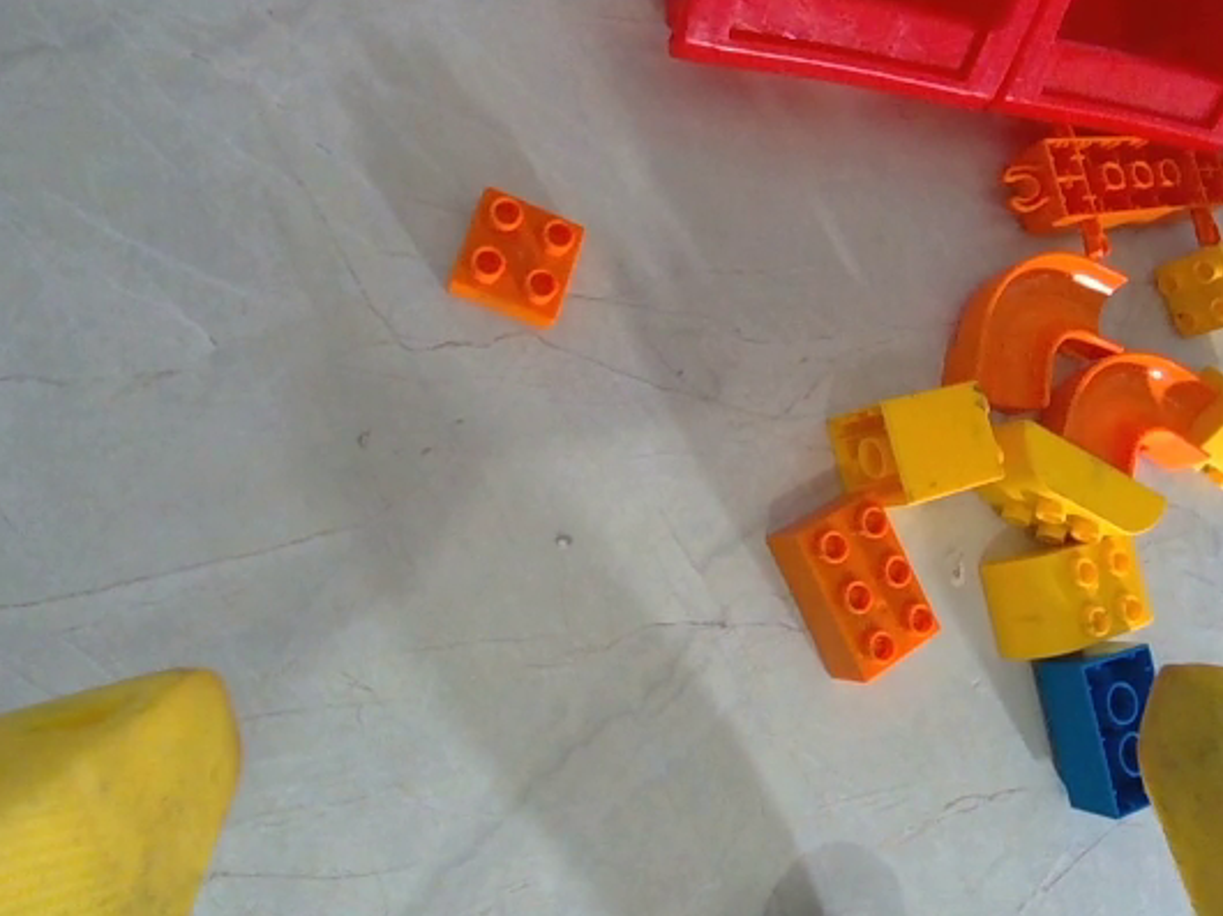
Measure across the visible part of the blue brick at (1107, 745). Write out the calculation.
Real size ≈ 5.0 cm
Opposite edges: (1090, 651), (1120, 817)
Size in pixels = sqrt((1120 - 1090)^2 + (817 - 651)^2) = 169 px
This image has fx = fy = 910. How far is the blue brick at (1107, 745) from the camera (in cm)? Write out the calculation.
Depth = focal length * real size / size in pixels = 910 * 5.0 / 169 = 26.9 cm
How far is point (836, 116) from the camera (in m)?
0.326
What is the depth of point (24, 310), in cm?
21.6
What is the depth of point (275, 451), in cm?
23.0
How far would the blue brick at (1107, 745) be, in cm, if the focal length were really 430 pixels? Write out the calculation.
Depth = focal length * real size / size in pixels = 430 * 5.0 / 169 = 12.7 cm
